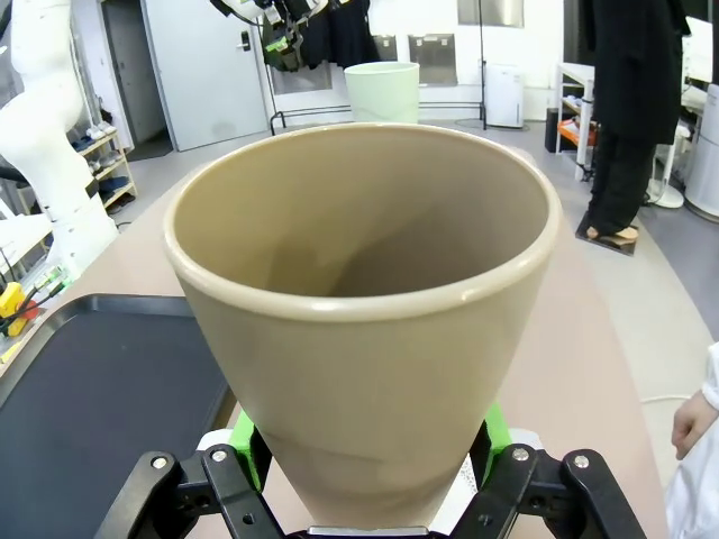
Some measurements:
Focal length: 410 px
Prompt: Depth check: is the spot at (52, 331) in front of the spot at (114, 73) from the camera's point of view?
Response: Yes.

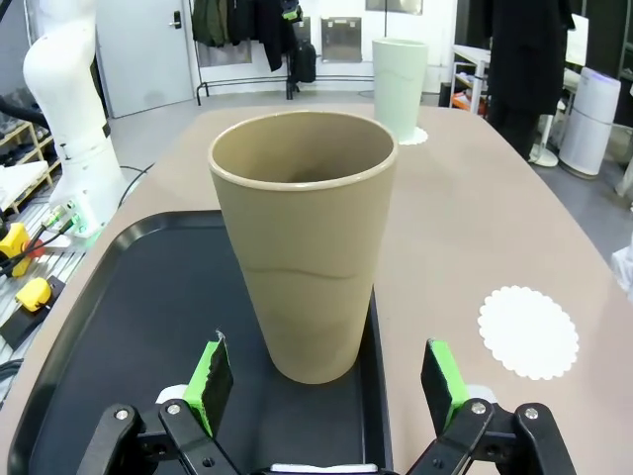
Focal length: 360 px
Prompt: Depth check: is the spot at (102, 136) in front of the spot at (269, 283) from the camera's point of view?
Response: No.

